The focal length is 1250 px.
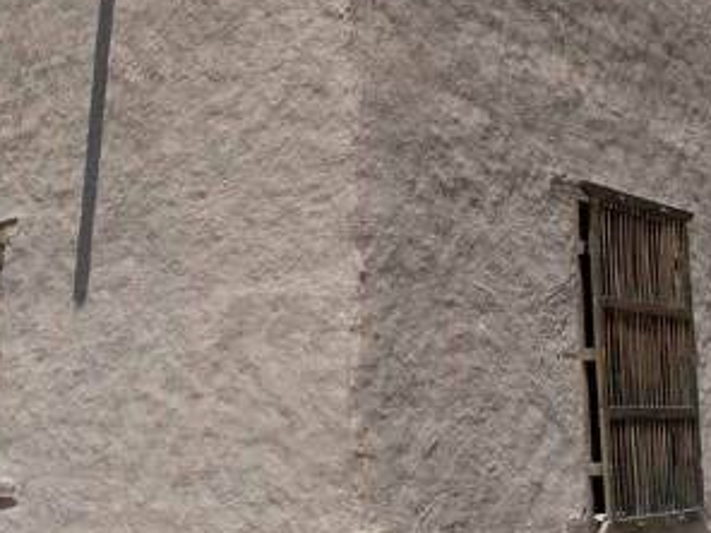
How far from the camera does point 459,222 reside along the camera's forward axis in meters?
5.89

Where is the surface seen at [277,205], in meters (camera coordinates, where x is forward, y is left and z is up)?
(5.60, 0.35, 0.28)

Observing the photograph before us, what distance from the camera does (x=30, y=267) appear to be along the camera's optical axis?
21.8ft

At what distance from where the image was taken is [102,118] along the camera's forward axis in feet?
20.9

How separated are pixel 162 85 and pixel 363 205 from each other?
55.4 inches

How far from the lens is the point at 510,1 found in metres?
6.51

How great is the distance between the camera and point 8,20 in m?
7.12

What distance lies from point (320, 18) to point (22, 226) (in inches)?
87.3

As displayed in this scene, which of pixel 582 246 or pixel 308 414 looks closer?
pixel 308 414

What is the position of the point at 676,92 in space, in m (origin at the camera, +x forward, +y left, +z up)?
(8.01, -2.02, 1.11)

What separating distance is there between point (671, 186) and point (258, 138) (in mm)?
3152

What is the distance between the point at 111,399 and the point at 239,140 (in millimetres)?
1448

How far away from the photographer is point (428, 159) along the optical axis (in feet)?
18.8

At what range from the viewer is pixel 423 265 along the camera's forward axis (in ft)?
18.5

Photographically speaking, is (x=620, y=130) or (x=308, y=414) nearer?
(x=308, y=414)

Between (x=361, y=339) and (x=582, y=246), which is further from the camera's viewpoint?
(x=582, y=246)

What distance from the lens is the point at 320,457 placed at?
532 cm

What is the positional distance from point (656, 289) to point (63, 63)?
360cm

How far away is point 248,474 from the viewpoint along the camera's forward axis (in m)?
5.55

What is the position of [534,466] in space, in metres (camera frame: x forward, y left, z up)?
(6.15, -0.86, -0.97)

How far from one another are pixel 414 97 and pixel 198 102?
1050 millimetres
